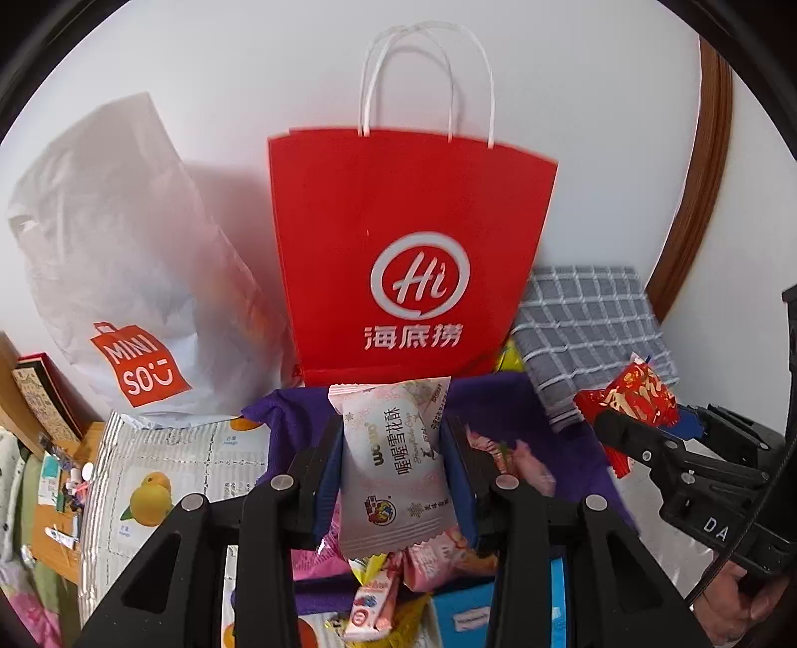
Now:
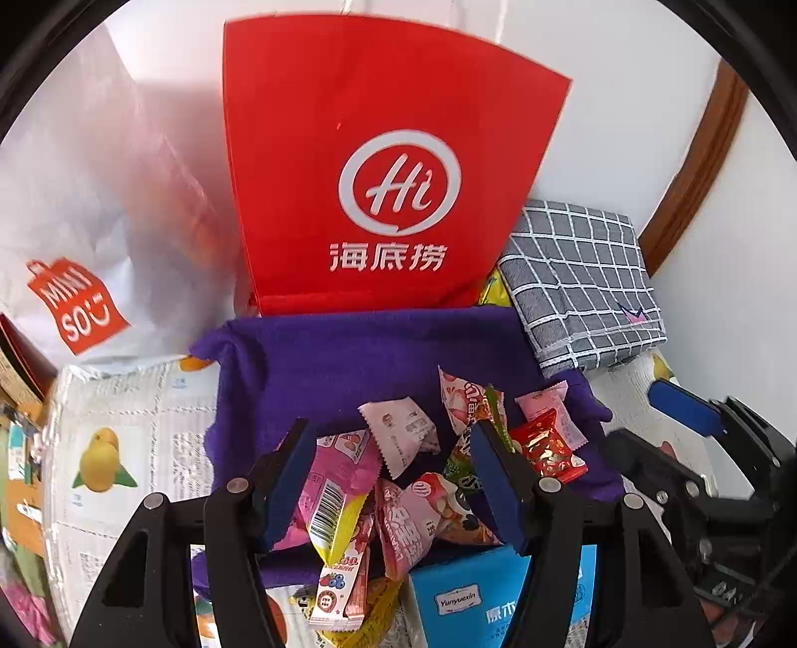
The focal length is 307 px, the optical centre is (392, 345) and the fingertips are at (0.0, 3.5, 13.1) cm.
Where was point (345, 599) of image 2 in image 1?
[376, 615]
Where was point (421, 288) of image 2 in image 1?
[442, 360]
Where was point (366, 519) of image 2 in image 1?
[396, 554]
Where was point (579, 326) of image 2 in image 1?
[586, 383]
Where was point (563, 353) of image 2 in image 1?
[571, 409]
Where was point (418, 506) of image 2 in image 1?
[436, 536]
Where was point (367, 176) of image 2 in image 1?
[392, 272]
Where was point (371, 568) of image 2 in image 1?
[399, 592]
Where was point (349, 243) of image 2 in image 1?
[380, 326]
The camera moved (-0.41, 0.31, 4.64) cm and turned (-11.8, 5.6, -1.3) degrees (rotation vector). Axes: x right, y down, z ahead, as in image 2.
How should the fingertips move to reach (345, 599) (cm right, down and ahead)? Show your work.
Match in image 1: (376, 615)
Lens distortion: too large to triangulate
Depth: about 11.7 cm
Right of the camera: about -2.4 cm
Down from the camera: about 13.1 cm
From the fingertips = (right, down, depth) - fingertips = (-2.4, 13.1, 11.7) - (0.0, 3.5, 13.1) = (-2.4, 9.6, -1.4) cm
Is that point where the fingertips would close? no
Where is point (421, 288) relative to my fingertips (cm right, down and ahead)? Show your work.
Match in image 1: (442, 360)
Lens distortion: too large to triangulate
Depth: about 27.7 cm
Right of the camera: about 2.7 cm
Down from the camera: about -5.3 cm
From the fingertips = (right, down, depth) - fingertips = (2.7, -5.3, 27.7) - (0.0, 3.5, 13.1) = (2.7, -8.8, 14.6) cm
Is that point where the fingertips would close? no
